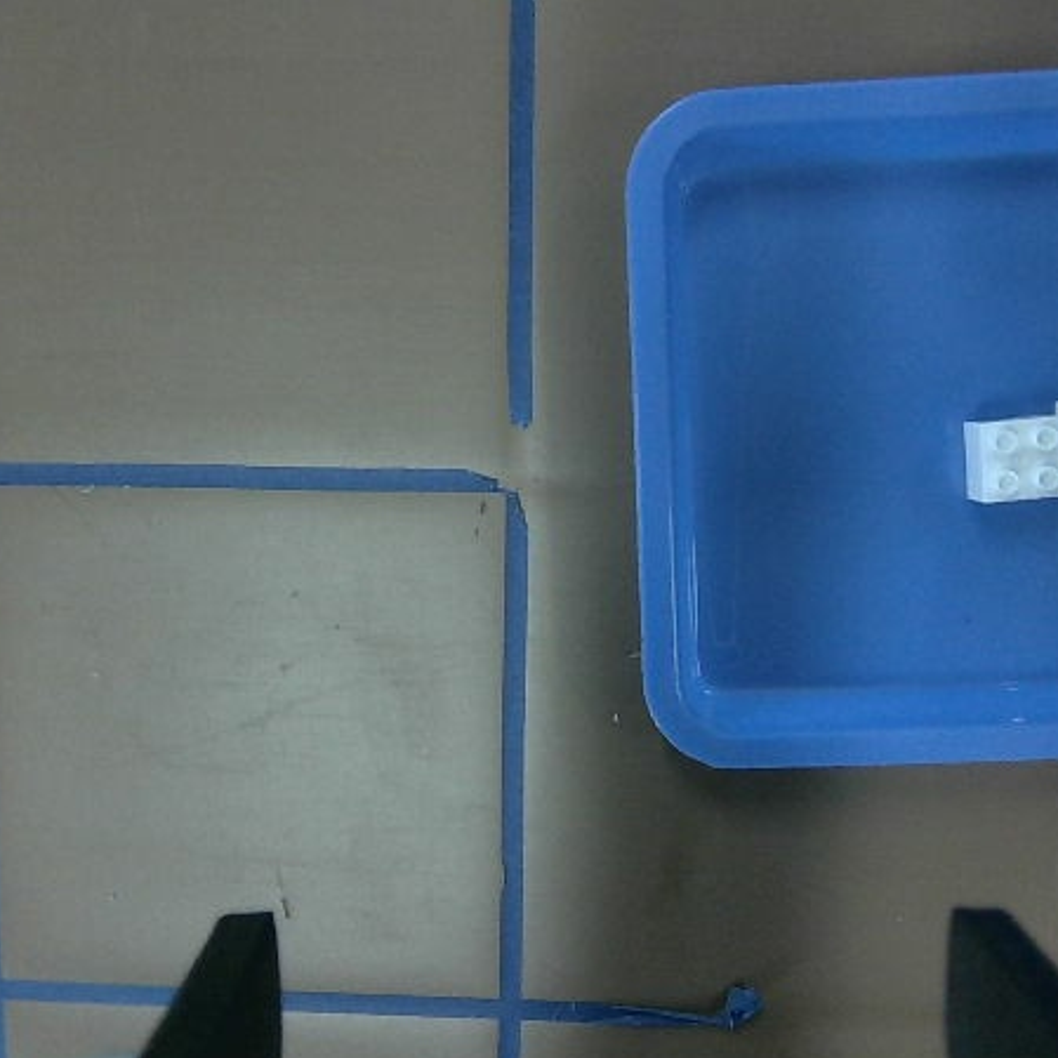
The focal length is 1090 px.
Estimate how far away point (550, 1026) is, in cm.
49.5
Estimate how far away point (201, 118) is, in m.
0.455
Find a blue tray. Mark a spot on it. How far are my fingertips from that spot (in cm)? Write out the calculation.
Where the fingertips would meet: pixel (618, 920), depth ≈ 16.0 cm
Blue tray: pixel (875, 265), depth ≈ 44.8 cm
Ahead = object depth − fingertip depth = 44.8 − 16.0 = 28.8 cm
Right of the fingertips ≈ 12.7 cm
Down from the fingertips ≈ -16.5 cm
Total distance = √(ahead² + right² + down²) = √(28.8² + 12.7² + (-16.5)²) = 35.5 cm
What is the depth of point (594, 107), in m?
0.447
